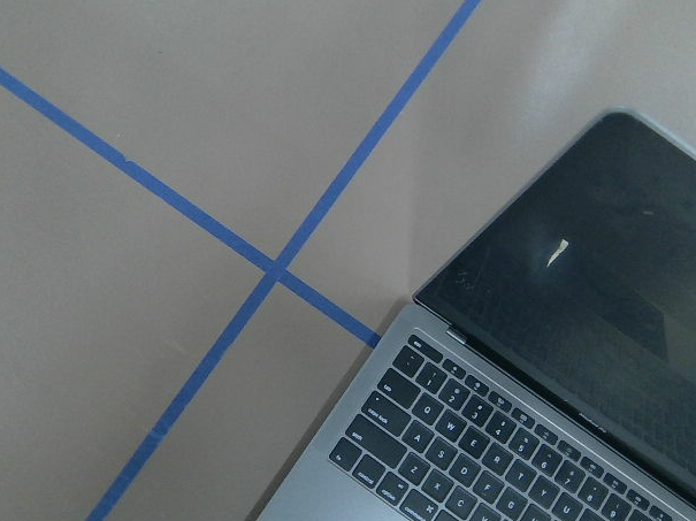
How far is pixel 621,227 from me, looking through this camera in mm?
Approx. 234 millimetres.
How far is pixel 404,382 from me, looking through this camera in mm?
Approx. 368 millimetres.
How far is pixel 469,470 from me, looking through this camera in mm?
Approx. 363 millimetres.
How far is pixel 314,377 from me, looking through this camera in mm?
Approx. 372 millimetres.
